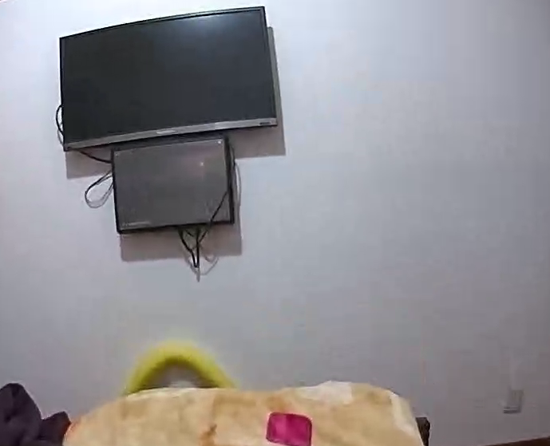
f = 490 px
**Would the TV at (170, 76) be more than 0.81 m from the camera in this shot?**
yes

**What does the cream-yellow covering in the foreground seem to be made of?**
Soft, fleecy fabric

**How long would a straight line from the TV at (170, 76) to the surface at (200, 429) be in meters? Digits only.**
1.15

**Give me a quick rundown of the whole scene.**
A plain pale wall has two dark screens mounted one above the other, with loose cables hanging around them. Along the bottom there's a soft cream-yellow covering with a pink patch, a yellow curved object behind it and something dark at the left. A small outlet or switch plate sits low on the wall at the right.

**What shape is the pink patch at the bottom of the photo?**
Roughly square, with rounded corners

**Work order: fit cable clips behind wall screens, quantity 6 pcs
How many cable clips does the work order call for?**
It calls for 6 pcs.

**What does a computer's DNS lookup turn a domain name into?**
An IP address

